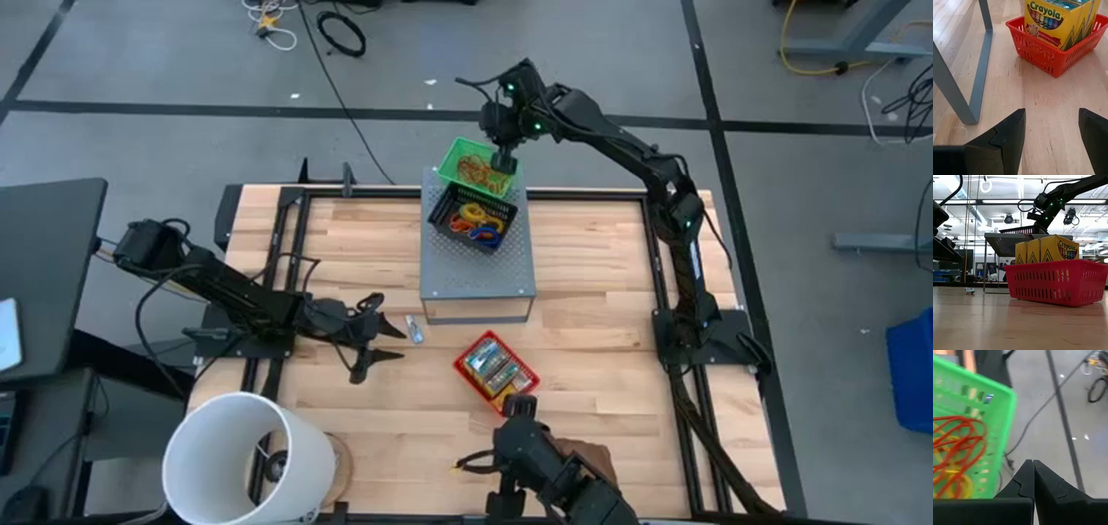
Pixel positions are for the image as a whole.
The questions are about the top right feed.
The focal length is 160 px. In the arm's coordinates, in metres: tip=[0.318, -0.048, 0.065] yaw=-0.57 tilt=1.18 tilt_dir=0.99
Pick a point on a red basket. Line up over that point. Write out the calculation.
Red basket: at (1046, 56)
Going straight down, the gripper lands at: (1047, 162)
Error right in the image ~ 0.001 m
Error up in the image ~ 0.129 m
Image right, in the arm's axes = (cos(yaw), sin(yaw)) = (cos(-0.57), sin(-0.57)) = (0.842, -0.540)
Image up, in the arm's axes = (-sin(yaw), cos(yaw)) = (0.540, 0.842)
Move = error right * image right + error up * image up = 0.001 * (0.842, -0.540) + 0.129 * (0.540, 0.842) = (0.071, 0.108) m
Target = tip + move = (0.318, -0.048) + (0.071, 0.108) = (0.389, 0.060) m
Distance to move = sqrt(0.071**2 + 0.108**2) = 0.129 m
Lined up already (within 0.02 m)? 0.129 >= 0.02, so no
